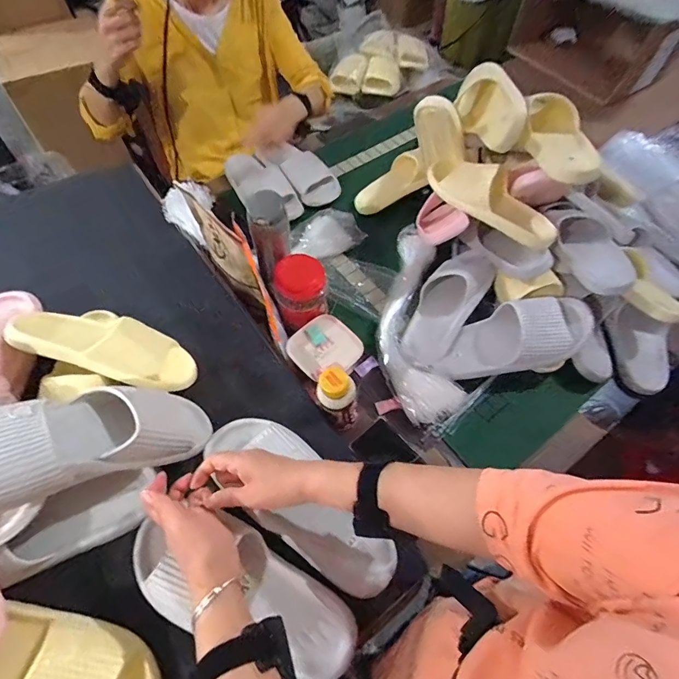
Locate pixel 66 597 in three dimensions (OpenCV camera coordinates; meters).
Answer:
(-0.318, 0.301, 0.475)

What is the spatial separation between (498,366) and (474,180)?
352 millimetres

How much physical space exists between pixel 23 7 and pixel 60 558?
207.8cm

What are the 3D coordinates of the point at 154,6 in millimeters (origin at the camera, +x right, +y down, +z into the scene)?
(-389, -700, 853)

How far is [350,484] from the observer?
405 millimetres

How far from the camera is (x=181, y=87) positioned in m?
0.946

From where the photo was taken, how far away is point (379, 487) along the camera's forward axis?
38.4cm

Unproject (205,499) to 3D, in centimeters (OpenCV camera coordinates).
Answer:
(-14.7, 17.7, 44.8)

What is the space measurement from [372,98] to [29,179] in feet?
3.205

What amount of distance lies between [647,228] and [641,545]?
2.861 feet

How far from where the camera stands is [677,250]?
84.9 cm

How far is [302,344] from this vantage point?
708 mm

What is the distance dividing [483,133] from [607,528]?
66.4 cm

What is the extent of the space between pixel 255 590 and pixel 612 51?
141.6cm

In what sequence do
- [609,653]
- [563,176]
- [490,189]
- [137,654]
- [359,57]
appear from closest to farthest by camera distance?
[609,653], [137,654], [563,176], [490,189], [359,57]

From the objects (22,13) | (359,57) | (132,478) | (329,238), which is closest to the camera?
(132,478)

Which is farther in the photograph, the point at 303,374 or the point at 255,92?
the point at 255,92

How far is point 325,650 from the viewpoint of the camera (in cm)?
43.5

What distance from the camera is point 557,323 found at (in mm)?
677

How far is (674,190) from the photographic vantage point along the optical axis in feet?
3.235

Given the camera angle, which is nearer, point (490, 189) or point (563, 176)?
point (563, 176)

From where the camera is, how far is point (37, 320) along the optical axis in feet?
1.815

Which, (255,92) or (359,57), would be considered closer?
(255,92)
